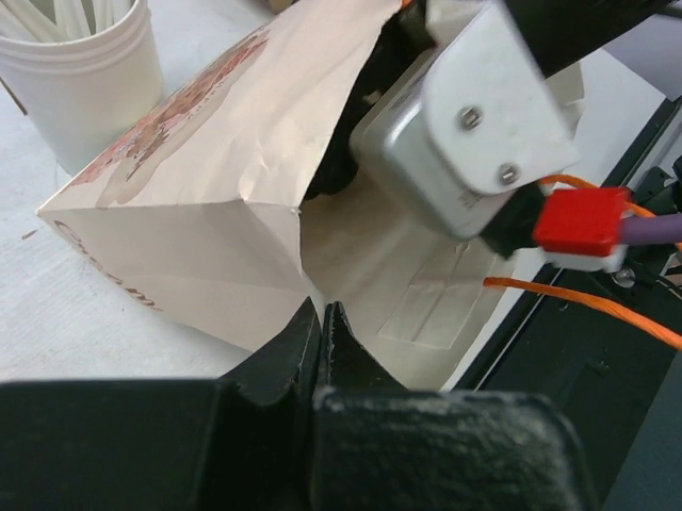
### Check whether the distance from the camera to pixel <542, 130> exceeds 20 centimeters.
No.

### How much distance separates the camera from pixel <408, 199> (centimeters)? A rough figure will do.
11

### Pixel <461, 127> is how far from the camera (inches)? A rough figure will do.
4

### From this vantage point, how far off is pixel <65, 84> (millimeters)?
266

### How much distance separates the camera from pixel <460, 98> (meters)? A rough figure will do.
0.10

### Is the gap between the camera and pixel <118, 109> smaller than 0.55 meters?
Yes.

